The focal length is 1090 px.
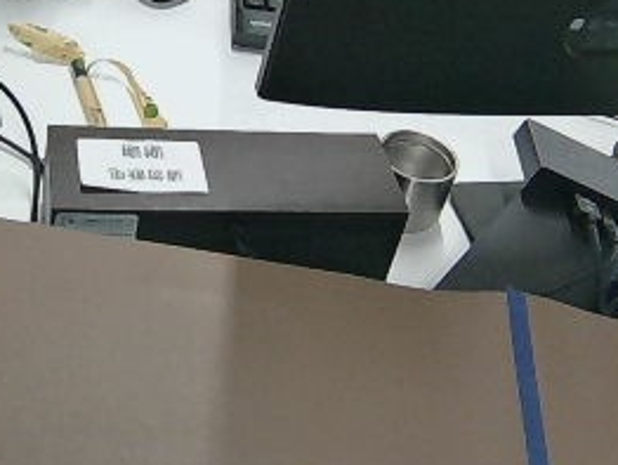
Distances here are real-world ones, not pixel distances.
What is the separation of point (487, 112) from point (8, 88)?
0.326 meters

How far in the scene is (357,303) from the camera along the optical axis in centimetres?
58.3

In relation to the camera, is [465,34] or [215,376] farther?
[465,34]

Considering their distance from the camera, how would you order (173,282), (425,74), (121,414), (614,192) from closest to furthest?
1. (121,414)
2. (173,282)
3. (425,74)
4. (614,192)

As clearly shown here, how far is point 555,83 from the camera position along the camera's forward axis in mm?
679

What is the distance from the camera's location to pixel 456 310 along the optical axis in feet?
1.942

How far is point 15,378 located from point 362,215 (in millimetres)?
269

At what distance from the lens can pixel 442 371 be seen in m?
0.562

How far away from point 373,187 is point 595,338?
0.178 metres

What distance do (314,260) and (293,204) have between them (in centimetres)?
4.6

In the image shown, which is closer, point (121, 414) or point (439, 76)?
point (121, 414)

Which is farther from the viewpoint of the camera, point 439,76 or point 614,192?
point 614,192

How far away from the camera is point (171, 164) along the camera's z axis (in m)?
0.688

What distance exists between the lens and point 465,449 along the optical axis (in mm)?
531

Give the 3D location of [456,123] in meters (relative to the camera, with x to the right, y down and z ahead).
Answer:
(0.119, -0.089, 0.900)

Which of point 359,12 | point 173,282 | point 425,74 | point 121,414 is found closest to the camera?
point 121,414

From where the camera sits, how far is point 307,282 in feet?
1.925

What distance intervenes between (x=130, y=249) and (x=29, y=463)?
5.50 inches

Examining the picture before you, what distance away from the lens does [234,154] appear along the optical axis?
710mm

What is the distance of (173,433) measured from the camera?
1.640 feet

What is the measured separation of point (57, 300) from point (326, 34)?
0.697 feet

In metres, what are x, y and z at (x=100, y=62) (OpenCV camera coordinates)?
(-0.168, -0.136, 0.859)

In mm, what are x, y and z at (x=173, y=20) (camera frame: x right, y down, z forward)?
(-117, -184, 927)
